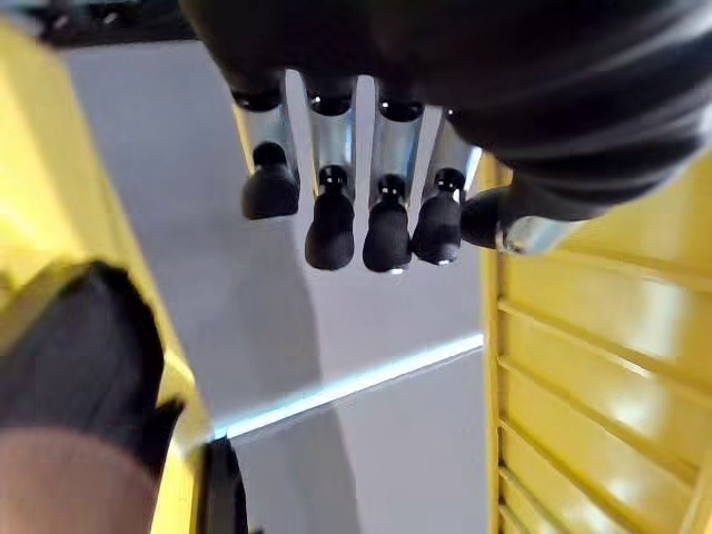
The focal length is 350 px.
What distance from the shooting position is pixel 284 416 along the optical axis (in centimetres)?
88.8

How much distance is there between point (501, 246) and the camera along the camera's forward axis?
0.361 feet

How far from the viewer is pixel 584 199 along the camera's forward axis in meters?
0.072

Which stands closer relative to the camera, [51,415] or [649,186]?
[649,186]

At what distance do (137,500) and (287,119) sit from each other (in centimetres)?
17.9

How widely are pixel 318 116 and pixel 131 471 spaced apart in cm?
17.5

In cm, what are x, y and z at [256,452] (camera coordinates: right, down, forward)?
(-27.3, 42.4, 88.8)

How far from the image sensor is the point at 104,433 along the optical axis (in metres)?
0.150

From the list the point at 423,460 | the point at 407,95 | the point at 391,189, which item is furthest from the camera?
the point at 423,460

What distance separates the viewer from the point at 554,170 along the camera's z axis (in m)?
0.066

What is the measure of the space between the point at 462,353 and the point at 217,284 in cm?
66.4

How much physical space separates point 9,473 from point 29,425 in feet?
0.048

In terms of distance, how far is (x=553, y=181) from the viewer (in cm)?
6.7

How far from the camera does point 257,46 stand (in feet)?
0.219

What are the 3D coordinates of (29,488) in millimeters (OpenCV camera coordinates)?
(-107, 65, 109)

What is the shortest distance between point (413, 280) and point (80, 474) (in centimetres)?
79.4

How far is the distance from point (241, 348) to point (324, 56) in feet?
2.697

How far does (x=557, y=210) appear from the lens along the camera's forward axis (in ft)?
0.266

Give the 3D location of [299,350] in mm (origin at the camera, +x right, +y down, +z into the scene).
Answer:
(-157, 159, 852)

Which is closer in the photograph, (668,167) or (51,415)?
(668,167)

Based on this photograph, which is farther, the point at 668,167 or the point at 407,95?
the point at 407,95

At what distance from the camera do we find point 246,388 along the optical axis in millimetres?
842

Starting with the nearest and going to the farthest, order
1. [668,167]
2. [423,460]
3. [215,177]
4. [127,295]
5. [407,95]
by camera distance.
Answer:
[668,167], [407,95], [127,295], [215,177], [423,460]
